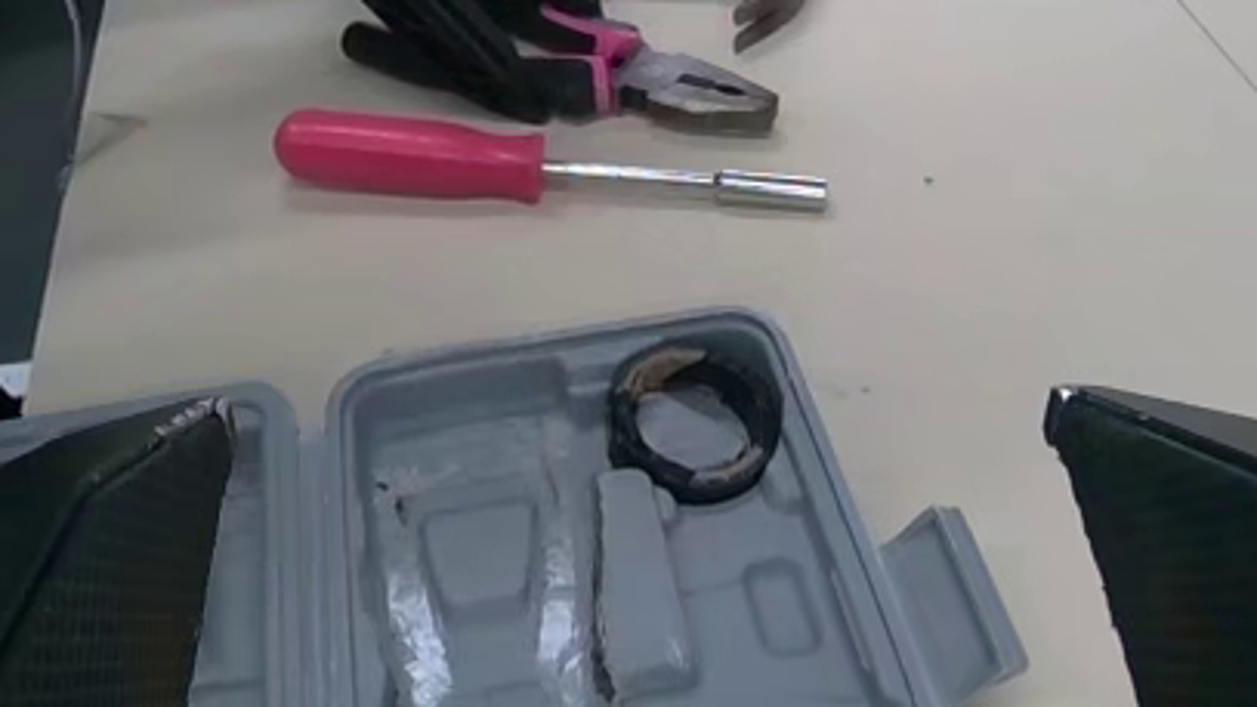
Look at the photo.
Is the small black tape roll at (665,368) too wide to fit in the gripper, which opens to 2.4 cm? Yes or no?
Answer:
Yes
The small black tape roll at (665,368) stays where it is. Does the pliers at (591,69) need to move up or down in the image to get there?
Answer:
Down
